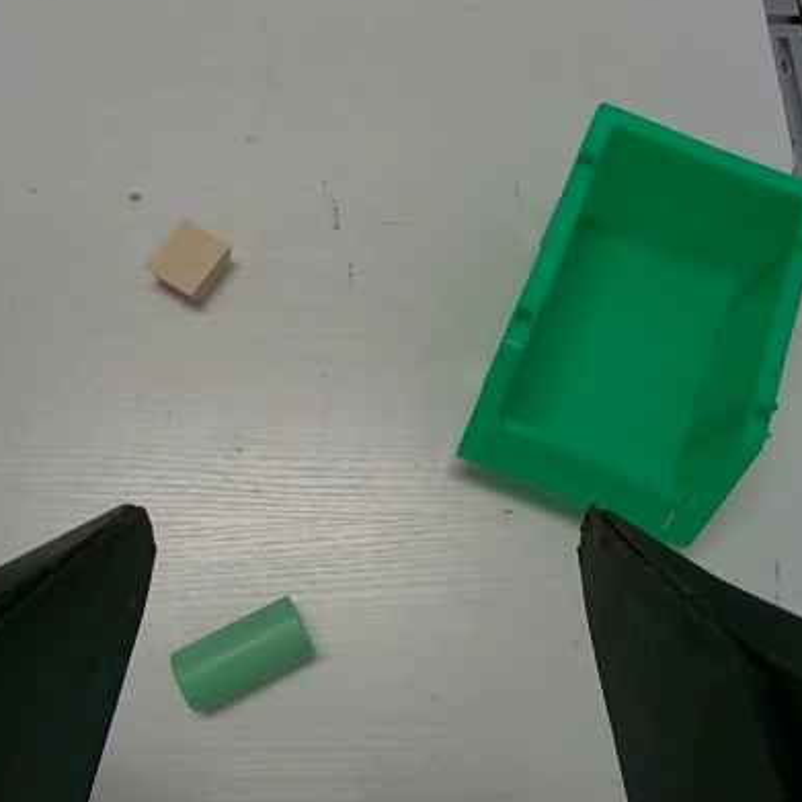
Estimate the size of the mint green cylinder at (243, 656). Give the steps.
Actual size ≈ 6.1 cm
Edges: (179, 688), (304, 626)
Apparent size = √((304 − 179)² + (688 − 626)²) = 140 px
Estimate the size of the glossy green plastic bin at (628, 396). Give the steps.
Actual size ≈ 18.1 cm
Edges: (588, 502), (728, 154)
Apparent size = √((728 − 588)² + (502 − 154)²) = 375 px
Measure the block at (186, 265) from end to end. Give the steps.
Actual size ≈ 3.5 cm
Edges: (173, 286), (209, 231)
Apparent size = √((209 − 173)² + (286 − 231)²) = 66 px
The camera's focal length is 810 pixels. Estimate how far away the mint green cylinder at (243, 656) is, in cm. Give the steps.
Depth = focal length × actual size / apparent size = 810 × 6.1 / 140 = 35.3 cm
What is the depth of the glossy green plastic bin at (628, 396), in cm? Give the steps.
Depth = focal length × actual size / apparent size = 810 × 18.1 / 375 = 39.1 cm
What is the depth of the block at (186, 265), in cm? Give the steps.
Depth = focal length × actual size / apparent size = 810 × 3.5 / 66 = 43.0 cm
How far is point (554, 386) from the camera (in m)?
0.429
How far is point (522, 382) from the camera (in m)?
0.428
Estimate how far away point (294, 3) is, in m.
0.489
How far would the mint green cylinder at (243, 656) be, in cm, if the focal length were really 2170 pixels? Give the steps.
Depth = focal length × actual size / apparent size = 2170 × 6.1 / 140 = 94.5 cm
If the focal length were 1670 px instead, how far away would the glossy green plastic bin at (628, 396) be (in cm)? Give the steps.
Depth = focal length × actual size / apparent size = 1670 × 18.1 / 375 = 80.6 cm
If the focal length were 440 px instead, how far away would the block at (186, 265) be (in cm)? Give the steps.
Depth = focal length × actual size / apparent size = 440 × 3.5 / 66 = 23.3 cm
